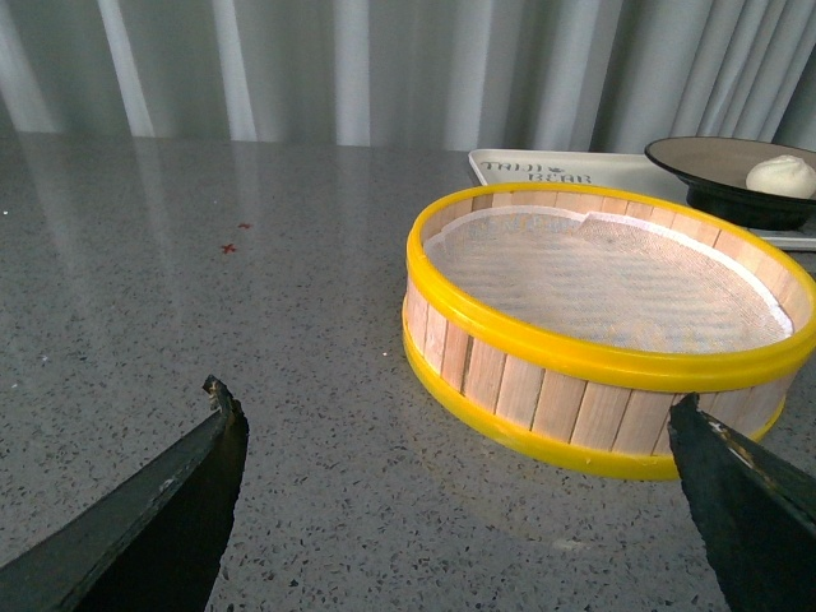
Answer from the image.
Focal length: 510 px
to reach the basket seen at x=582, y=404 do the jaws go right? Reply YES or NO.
YES
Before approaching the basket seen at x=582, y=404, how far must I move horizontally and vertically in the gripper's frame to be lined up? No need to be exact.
right: 7 centimeters, down: 7 centimeters
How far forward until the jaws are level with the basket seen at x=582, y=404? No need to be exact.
approx. 9 centimeters
